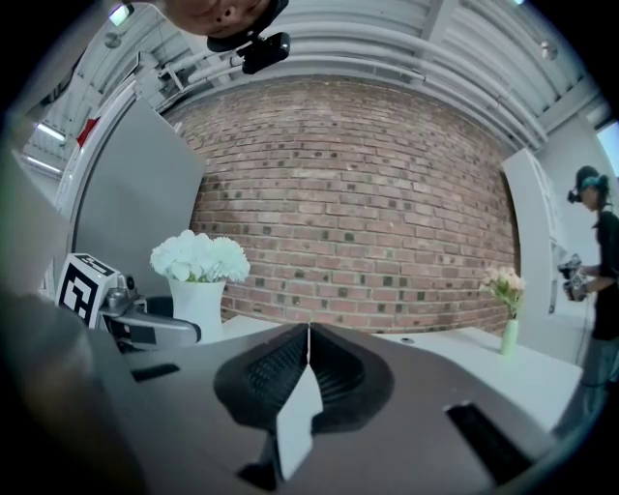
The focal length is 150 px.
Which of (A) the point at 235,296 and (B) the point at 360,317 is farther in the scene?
(A) the point at 235,296

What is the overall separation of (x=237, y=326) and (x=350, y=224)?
63.1cm

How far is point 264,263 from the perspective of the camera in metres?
0.622

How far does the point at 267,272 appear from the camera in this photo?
617 millimetres

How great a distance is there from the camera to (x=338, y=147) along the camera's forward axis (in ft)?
2.197

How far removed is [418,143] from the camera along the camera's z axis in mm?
652

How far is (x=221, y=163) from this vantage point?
2.320 ft

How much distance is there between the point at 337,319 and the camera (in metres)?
0.571

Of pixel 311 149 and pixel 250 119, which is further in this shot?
pixel 250 119

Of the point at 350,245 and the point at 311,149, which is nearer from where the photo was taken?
the point at 350,245

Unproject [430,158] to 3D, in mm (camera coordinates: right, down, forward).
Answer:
(707, -521, 636)

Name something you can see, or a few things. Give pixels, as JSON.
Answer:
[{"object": "person", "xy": [608, 253]}, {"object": "vase", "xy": [197, 301]}]

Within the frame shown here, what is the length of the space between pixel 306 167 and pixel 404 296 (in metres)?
0.756

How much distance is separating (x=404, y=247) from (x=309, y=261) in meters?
0.428

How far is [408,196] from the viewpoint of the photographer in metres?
0.616

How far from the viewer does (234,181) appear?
683 mm

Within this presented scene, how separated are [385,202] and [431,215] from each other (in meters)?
0.262

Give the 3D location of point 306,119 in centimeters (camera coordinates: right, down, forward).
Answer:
(-2.8, -76.0, 70.9)
